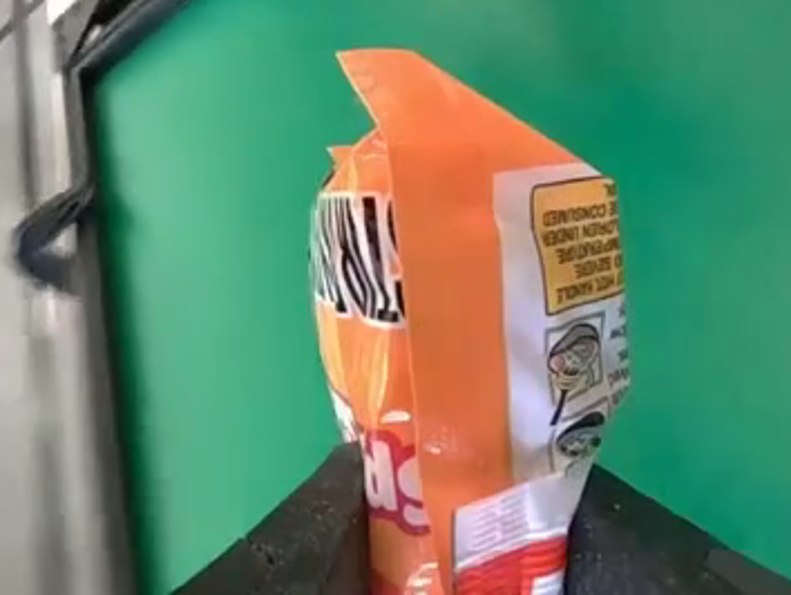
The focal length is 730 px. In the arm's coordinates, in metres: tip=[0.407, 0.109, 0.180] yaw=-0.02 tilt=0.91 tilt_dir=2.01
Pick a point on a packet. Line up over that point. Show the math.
Packet: at (452, 390)
Spot straight below the gripper: (460, 478)
Gap right in the image ≈ 0.014 m
Gap up in the image ≈ 0.001 m
Image right, in the arm's axes = (cos(yaw), sin(yaw)) = (cos(-0.02), sin(-0.02)) = (1.000, -0.020)
Image up, in the arm's axes = (-sin(yaw), cos(yaw)) = (0.020, 1.000)
Move = gap right × image right + gap up × image up = 0.014 × (1.000, -0.020) + 0.001 × (0.020, 1.000) = (0.014, 0.001) m
Goal = tip + move = (0.407, 0.109) + (0.014, 0.001) = (0.421, 0.110) m
Distance to move = √(0.014² + 0.001²) = 0.014 m
Lined up to begin with (within 0.02 m)? 0.014 < 0.02, so yes
